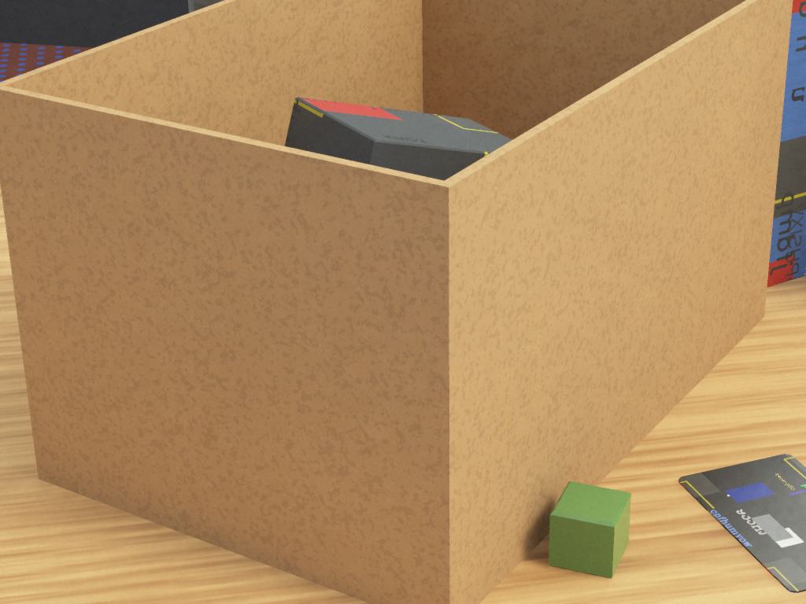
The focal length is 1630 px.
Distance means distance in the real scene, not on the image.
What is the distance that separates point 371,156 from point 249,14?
125 millimetres

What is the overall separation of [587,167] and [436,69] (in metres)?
0.277

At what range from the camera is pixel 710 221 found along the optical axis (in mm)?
710

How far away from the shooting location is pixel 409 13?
833mm

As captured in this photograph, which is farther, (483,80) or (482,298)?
(483,80)

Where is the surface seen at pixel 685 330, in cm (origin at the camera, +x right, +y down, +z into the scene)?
(12.4, 1.3, 71.3)

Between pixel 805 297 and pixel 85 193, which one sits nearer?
pixel 85 193

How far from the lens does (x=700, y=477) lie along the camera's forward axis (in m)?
0.668

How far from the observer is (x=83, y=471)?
658 millimetres

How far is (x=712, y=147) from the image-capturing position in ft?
2.270

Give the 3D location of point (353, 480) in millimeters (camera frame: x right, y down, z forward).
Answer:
(-18, 63, 576)

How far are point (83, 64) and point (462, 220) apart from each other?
20.0 cm

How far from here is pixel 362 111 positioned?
0.689 metres

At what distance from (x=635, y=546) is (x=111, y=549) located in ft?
0.663

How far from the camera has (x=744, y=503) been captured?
2.133 feet

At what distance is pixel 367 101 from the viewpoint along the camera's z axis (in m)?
0.818

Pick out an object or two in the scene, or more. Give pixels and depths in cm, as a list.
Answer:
- cube [589, 529]: 60.0 cm

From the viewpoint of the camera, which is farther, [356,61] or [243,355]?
[356,61]
